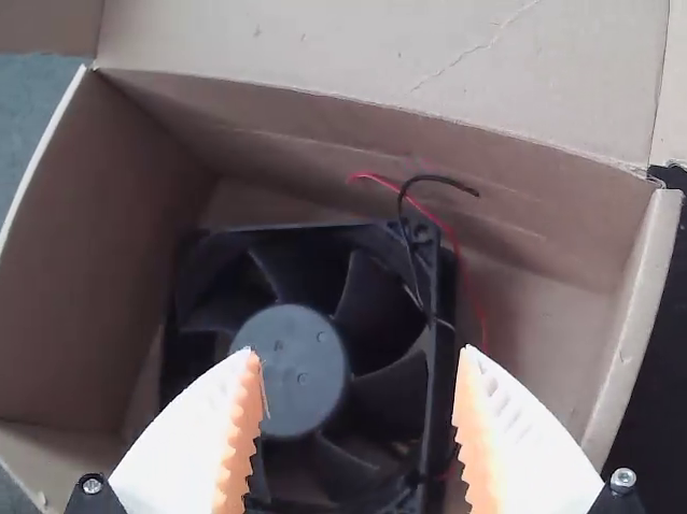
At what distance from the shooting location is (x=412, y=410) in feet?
0.56

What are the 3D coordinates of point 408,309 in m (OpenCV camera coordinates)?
(0.020, 0.016, 0.183)

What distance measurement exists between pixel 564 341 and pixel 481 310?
0.106 feet

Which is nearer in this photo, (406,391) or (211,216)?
(406,391)

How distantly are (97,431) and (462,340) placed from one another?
0.15 metres

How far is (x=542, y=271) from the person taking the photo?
19.7cm

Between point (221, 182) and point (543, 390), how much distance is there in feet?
0.53

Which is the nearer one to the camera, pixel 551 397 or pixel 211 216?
pixel 551 397

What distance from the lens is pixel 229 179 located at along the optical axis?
0.826 feet

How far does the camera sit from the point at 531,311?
197 millimetres

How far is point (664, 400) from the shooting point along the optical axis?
0.546 ft

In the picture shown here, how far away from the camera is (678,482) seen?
15.4 centimetres

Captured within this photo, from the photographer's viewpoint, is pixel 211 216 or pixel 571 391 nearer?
pixel 571 391

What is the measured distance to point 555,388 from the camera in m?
0.18

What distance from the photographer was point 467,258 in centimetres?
21.1

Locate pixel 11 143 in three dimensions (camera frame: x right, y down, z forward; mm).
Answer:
(-241, -84, 356)

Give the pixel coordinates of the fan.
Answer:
[322,363]
